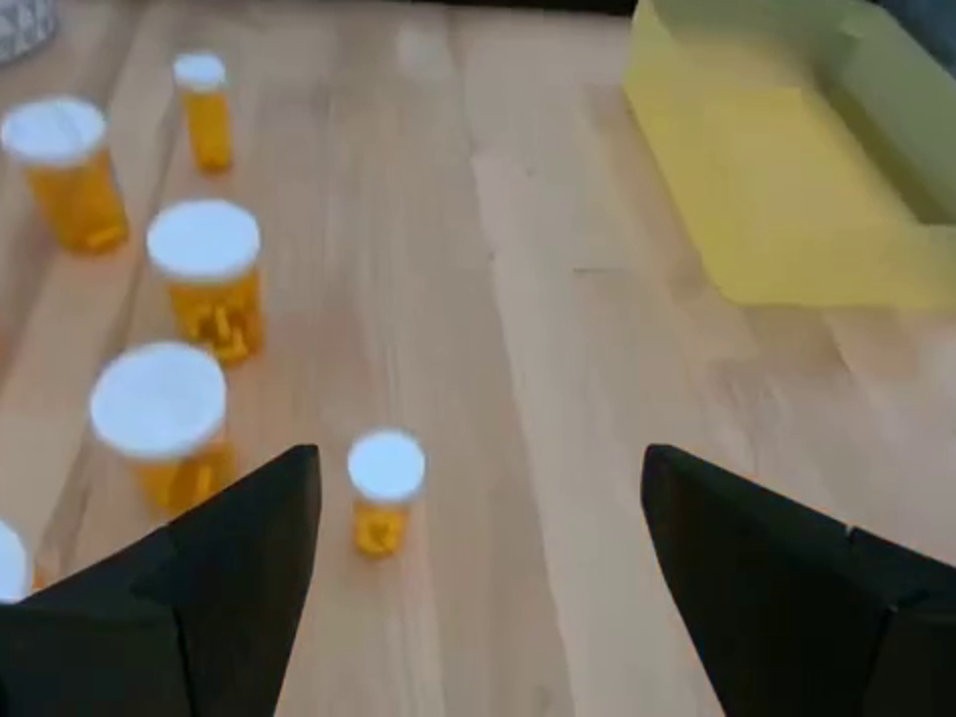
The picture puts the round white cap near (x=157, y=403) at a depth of 21.9 cm.
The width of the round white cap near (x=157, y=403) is 4.4 cm.
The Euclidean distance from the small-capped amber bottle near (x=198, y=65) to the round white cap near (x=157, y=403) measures 22.0 cm.
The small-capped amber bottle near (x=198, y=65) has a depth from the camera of 35.0 cm.
